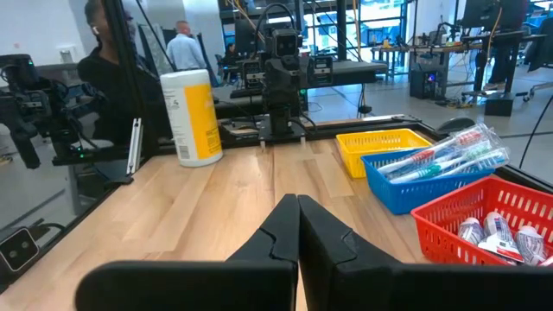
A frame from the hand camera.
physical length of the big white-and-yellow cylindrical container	209 millimetres
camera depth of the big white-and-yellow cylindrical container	592 millimetres
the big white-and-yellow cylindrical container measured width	100 millimetres
